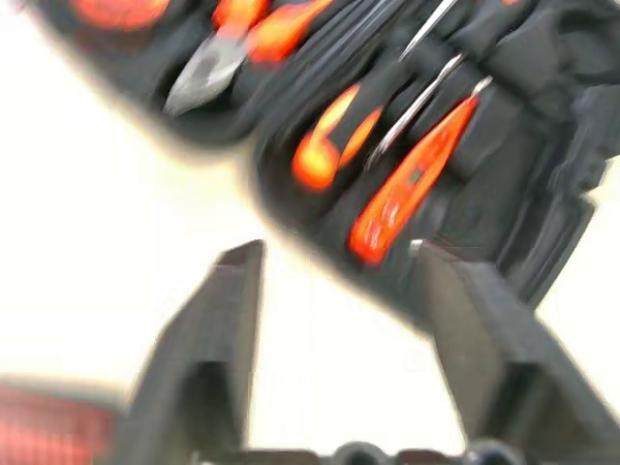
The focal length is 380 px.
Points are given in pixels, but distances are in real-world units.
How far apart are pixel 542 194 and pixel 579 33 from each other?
0.113m

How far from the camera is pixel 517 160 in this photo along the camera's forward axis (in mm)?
205

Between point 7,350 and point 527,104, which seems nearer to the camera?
point 7,350

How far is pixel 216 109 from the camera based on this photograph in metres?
0.167

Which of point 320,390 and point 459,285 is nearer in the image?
point 459,285

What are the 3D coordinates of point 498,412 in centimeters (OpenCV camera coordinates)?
(3.7, 3.5, 7.4)

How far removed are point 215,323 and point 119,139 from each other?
0.407 ft

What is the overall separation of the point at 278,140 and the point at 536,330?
0.125 m

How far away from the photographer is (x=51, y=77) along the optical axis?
0.538 feet

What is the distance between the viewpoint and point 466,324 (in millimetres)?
74

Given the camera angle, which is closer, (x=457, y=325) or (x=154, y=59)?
(x=457, y=325)

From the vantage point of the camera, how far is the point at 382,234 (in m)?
0.163

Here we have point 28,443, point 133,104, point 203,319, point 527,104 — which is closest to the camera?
point 203,319

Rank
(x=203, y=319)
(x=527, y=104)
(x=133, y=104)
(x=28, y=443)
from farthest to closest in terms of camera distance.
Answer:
(x=527, y=104) > (x=133, y=104) > (x=28, y=443) > (x=203, y=319)

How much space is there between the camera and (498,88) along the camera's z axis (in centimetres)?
20.3

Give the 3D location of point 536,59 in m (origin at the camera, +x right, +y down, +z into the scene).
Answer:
(0.126, -0.098, 0.209)

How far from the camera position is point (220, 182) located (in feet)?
0.535

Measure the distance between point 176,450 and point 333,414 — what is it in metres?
0.095

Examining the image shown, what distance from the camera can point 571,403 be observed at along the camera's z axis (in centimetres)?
6.4

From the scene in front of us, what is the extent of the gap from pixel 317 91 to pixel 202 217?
7.7 centimetres

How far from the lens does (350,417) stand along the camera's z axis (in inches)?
5.84

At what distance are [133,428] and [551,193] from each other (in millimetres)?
203

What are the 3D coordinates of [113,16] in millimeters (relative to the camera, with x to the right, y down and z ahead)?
(-87, -97, 166)
